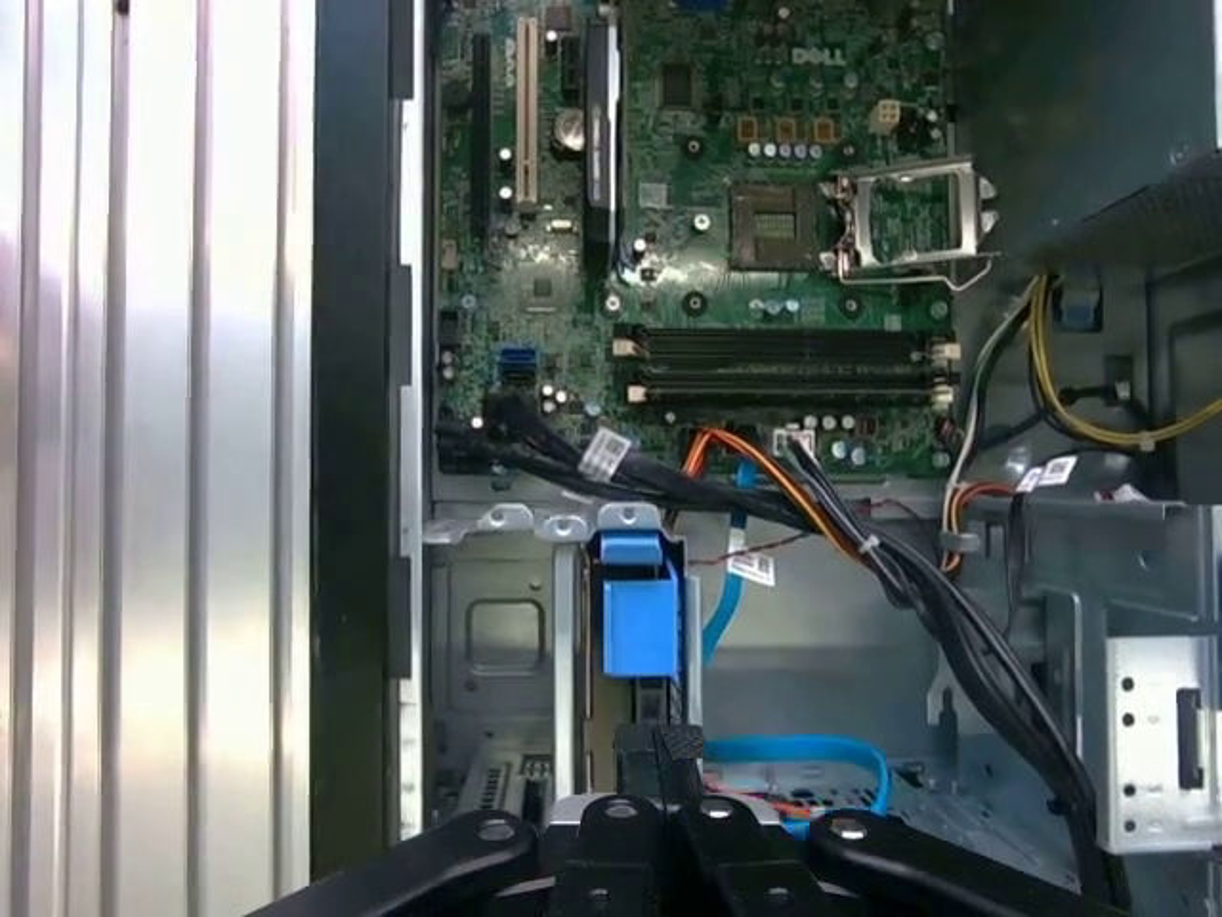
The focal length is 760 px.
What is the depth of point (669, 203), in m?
0.36
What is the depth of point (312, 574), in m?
0.19
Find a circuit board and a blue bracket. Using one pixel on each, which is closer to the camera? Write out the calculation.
Circuit board: pixel (642, 148), depth ≈ 35.8 cm
Blue bracket: pixel (642, 610), depth ≈ 21.0 cm
Comparison: 21.0 < 35.8
Closer: blue bracket
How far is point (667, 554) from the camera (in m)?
0.22
